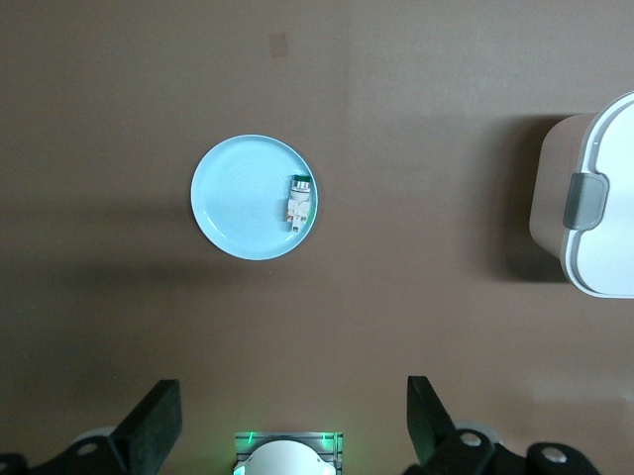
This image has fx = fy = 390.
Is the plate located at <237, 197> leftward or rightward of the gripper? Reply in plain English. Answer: Left for the plate located at <237, 197>.
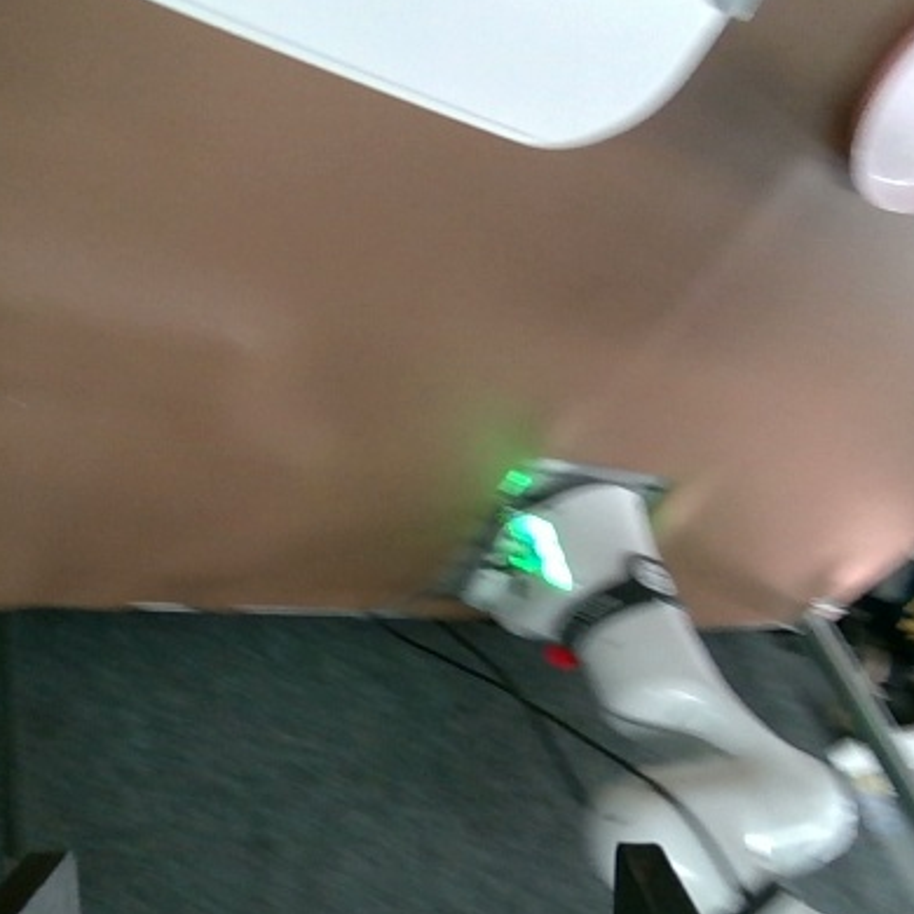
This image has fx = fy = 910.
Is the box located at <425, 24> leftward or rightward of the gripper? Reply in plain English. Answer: Right for the box located at <425, 24>.
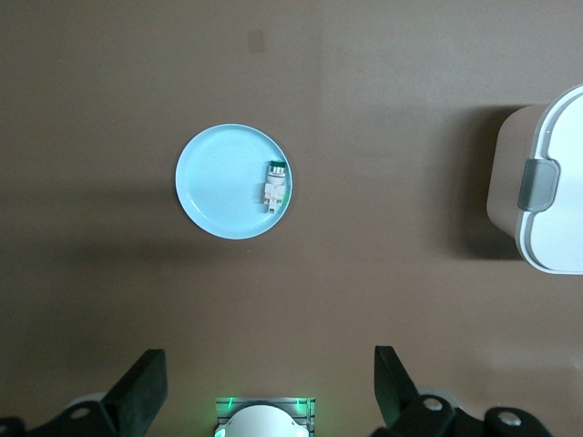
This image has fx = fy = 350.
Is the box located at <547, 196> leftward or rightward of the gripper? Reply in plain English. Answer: Right for the box located at <547, 196>.
